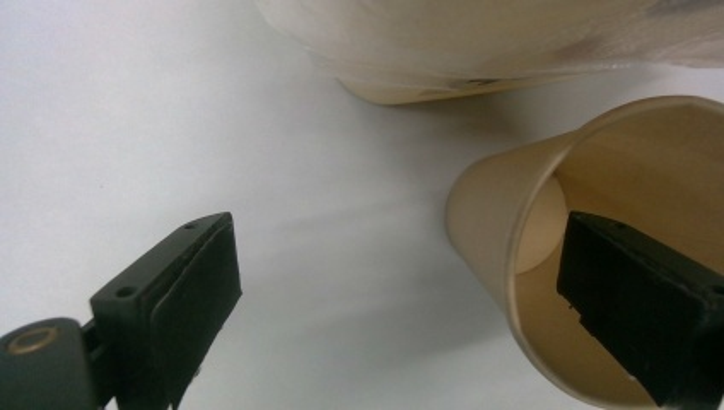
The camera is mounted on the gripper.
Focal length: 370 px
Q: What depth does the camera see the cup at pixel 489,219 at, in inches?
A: Along the camera's viewing axis, the cup at pixel 489,219 is 3.9 in out.
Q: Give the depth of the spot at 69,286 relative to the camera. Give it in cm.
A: The camera sees the spot at 69,286 at a depth of 15.1 cm.
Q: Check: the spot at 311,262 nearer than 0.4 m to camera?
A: Yes
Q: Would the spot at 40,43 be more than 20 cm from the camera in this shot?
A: No
